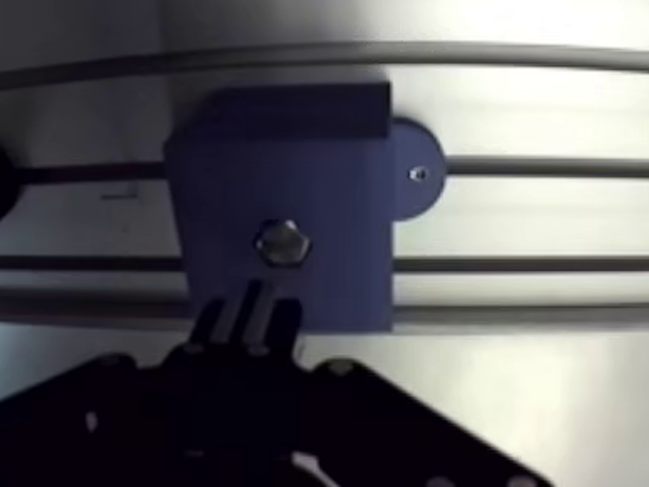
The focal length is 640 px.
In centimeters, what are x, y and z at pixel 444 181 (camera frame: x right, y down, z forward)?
(4.9, -2.6, 26.0)

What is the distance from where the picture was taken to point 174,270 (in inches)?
12.48

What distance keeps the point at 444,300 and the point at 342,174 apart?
0.407ft

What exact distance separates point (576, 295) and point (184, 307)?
197 millimetres

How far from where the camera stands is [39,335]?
1.084ft

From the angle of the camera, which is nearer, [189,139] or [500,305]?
[189,139]

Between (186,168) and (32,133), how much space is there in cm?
12.6

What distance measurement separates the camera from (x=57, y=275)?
0.325 m

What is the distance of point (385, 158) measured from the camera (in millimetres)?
202

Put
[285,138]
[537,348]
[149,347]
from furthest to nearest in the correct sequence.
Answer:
1. [149,347]
2. [537,348]
3. [285,138]

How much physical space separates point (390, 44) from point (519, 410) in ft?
0.657

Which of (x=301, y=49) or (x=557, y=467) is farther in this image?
(x=557, y=467)

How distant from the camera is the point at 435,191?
262 mm

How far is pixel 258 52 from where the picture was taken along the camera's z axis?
262mm

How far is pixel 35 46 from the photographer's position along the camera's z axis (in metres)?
0.262

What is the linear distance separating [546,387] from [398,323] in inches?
3.42

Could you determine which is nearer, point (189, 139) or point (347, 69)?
point (189, 139)

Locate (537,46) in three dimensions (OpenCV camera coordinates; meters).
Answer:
(0.088, -0.082, 0.247)

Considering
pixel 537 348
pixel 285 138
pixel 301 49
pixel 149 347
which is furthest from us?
pixel 149 347

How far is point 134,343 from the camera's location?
12.82 inches

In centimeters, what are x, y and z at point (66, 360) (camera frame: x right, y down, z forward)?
(-14.7, 6.6, 33.8)

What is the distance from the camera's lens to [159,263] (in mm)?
319

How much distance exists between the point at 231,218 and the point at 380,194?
51 mm
